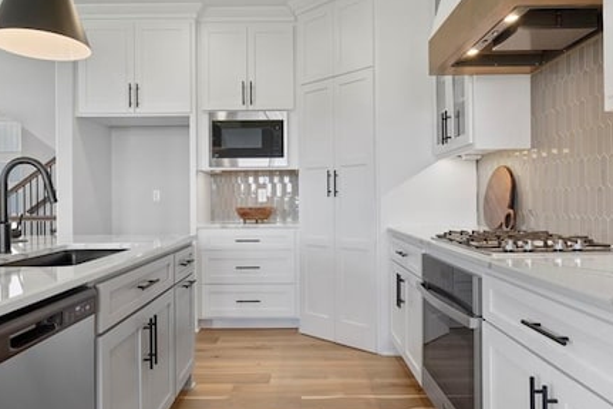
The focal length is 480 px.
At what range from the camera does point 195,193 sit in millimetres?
4091

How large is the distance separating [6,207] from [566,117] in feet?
8.03

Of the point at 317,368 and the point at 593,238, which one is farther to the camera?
the point at 317,368

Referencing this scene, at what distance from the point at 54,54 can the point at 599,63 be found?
2.44 metres

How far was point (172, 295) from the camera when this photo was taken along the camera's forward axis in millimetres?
2328

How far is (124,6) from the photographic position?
13.3 ft

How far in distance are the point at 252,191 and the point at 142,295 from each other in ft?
8.94

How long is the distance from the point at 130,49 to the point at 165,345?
2891 mm

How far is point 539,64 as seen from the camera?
2.43 meters

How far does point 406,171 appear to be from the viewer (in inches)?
136

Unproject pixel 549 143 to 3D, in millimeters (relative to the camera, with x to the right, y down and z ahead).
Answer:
(1206, -303, 2389)

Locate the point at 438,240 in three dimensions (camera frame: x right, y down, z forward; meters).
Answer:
(0.62, 0.17, 2.25)

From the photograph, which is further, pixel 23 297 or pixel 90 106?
pixel 90 106

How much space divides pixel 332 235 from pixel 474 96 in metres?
1.57

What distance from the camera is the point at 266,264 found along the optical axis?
13.3ft

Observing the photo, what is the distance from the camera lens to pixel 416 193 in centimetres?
345

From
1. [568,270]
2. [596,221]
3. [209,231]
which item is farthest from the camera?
[209,231]

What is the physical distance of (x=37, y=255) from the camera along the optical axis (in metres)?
1.90

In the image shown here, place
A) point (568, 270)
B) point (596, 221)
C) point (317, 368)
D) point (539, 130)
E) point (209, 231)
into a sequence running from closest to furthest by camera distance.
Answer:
1. point (568, 270)
2. point (596, 221)
3. point (539, 130)
4. point (317, 368)
5. point (209, 231)

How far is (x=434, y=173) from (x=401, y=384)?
1.46m

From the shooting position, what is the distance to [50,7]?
6.27 ft

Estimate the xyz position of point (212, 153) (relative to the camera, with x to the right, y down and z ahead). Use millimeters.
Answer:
(-828, -449, 4199)

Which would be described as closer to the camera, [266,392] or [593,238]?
[593,238]
